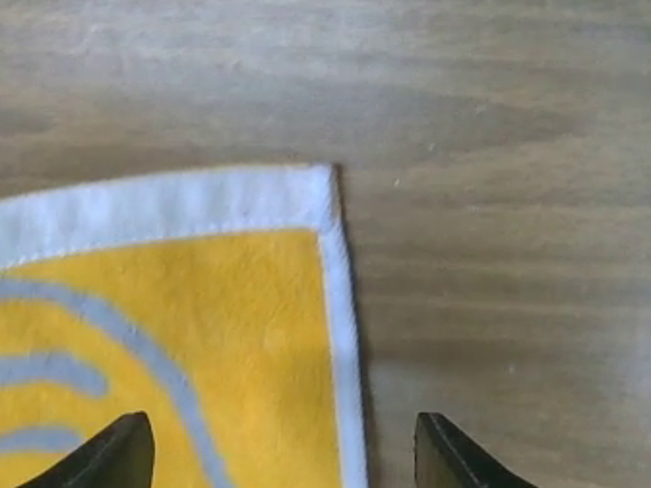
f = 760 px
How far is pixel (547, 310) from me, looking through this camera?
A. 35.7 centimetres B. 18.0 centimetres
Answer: B.
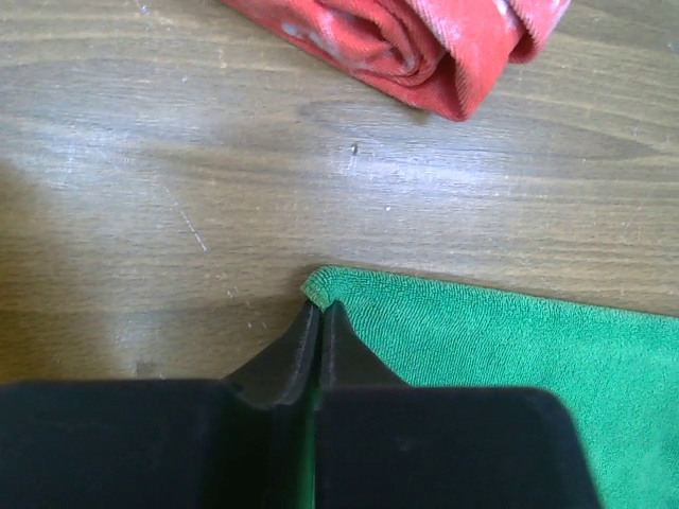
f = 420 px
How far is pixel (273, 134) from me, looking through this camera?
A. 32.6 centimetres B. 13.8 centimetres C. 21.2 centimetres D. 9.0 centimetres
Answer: B.
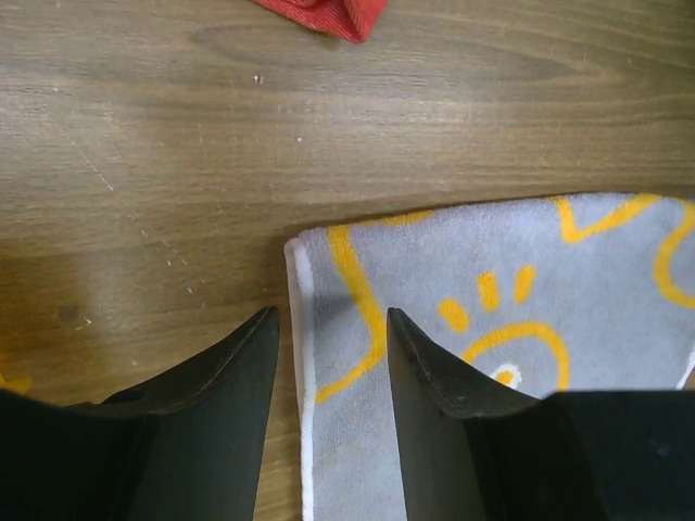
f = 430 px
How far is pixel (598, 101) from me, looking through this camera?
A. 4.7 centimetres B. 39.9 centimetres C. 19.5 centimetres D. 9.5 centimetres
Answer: C.
